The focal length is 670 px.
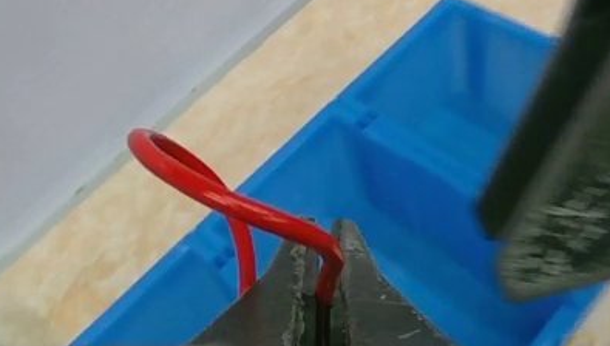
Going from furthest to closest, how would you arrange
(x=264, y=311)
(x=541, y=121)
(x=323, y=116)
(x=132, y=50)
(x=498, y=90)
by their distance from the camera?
(x=132, y=50) > (x=498, y=90) > (x=323, y=116) > (x=541, y=121) > (x=264, y=311)

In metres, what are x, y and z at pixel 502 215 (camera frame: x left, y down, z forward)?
(-0.060, 0.013, 0.201)

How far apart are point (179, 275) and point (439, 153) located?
0.21 meters

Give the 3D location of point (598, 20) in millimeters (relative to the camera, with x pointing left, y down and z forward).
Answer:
(-83, -43, 184)

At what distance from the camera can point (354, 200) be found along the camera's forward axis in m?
0.60

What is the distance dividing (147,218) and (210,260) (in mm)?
198

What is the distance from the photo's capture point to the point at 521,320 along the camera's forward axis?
51.3 cm

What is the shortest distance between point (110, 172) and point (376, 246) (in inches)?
11.74

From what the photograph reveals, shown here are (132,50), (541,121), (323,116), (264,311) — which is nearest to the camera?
(264,311)

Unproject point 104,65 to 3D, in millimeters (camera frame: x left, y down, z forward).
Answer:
(199, -107, 665)

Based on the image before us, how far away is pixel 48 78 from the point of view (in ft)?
2.06

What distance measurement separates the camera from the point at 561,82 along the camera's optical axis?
0.19 metres

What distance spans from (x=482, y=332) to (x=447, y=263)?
0.07 metres

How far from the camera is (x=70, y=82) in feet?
2.12

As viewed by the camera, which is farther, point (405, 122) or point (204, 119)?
point (204, 119)

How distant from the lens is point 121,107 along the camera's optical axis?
0.70 metres

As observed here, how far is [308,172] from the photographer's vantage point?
53.9cm

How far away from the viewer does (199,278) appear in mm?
503

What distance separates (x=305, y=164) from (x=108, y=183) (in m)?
0.26

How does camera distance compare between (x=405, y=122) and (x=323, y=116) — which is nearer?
(x=323, y=116)

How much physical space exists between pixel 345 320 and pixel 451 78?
1.869 ft

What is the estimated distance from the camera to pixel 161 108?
28.96 inches
